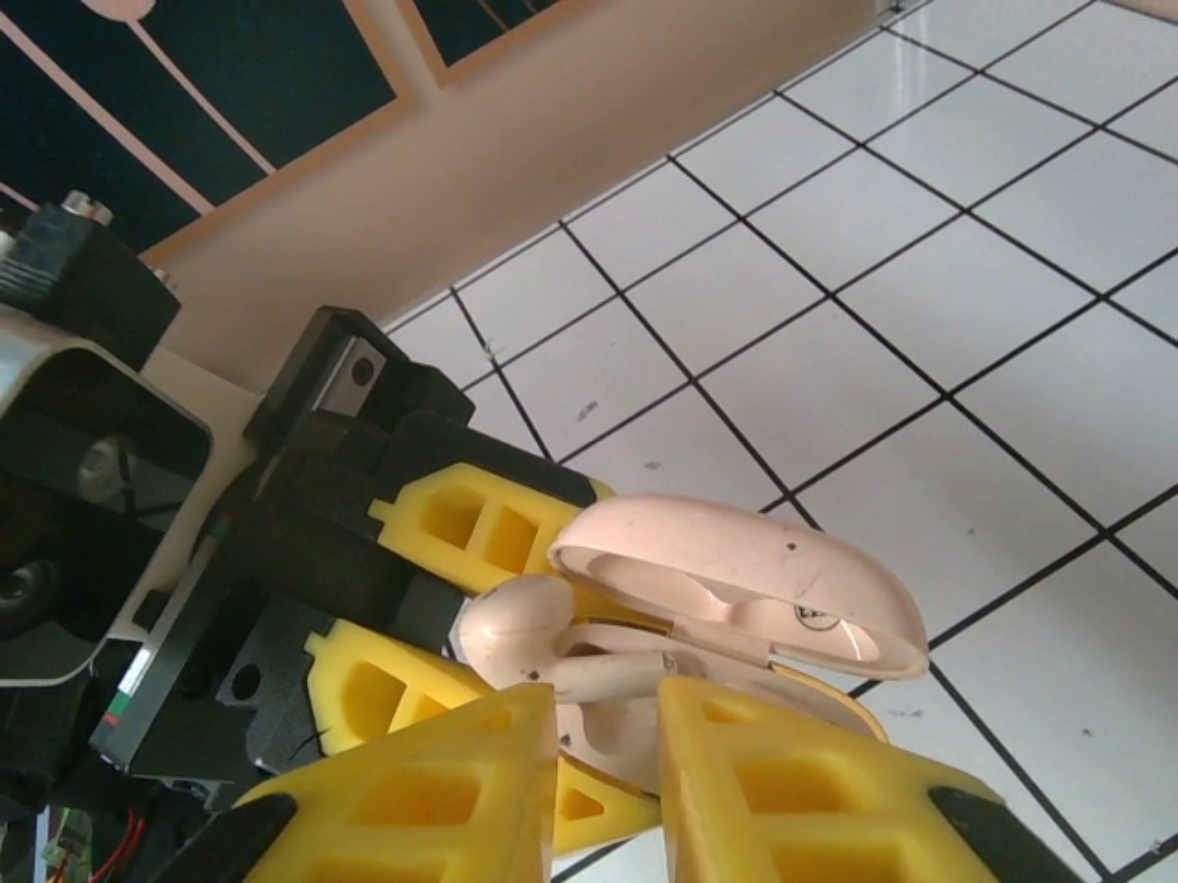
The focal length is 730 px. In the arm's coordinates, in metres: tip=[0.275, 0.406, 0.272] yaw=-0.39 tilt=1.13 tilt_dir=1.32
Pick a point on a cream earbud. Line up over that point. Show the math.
Cream earbud: at (525, 626)
Where the gripper would land: (621, 734)
Offset right in the picture ~ -0.011 m
Offset up in the picture ~ 0.013 m
Picture right, in the arm's axes = (cos(yaw), sin(yaw)) = (cos(-0.39), sin(-0.39)) = (0.925, -0.380)
Picture up, in the arm's axes = (-sin(yaw), cos(yaw)) = (0.380, 0.925)
Move = offset right * picture right + offset up * picture up = -0.011 * (0.925, -0.380) + 0.013 * (0.380, 0.925) = (-0.005, 0.016) m
Goal = tip + move = (0.275, 0.406) + (-0.005, 0.016) = (0.270, 0.422) m
Distance to move = sqrt((-0.005)**2 + 0.016**2) = 0.017 m
Lined up already (within 0.02 m)? 0.017 < 0.02, so yes
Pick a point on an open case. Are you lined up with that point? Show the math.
Open case: at (737, 589)
Where the gripper would land: (621, 734)
Offset right in the picture ~ 0.018 m
Offset up in the picture ~ 0.014 m
Picture right, in the arm's axes = (cos(yaw), sin(yaw)) = (cos(-0.39), sin(-0.39)) = (0.925, -0.380)
Picture up, in the arm's axes = (-sin(yaw), cos(yaw)) = (0.380, 0.925)
Move = offset right * picture right + offset up * picture up = 0.018 * (0.925, -0.380) + 0.014 * (0.380, 0.925) = (0.022, 0.006) m
Goal = tip + move = (0.275, 0.406) + (0.022, 0.006) = (0.297, 0.412) m
Distance to move = sqrt(0.022**2 + 0.006**2) = 0.023 m
Lined up (within 0.02 m)? 0.023 >= 0.02, so no
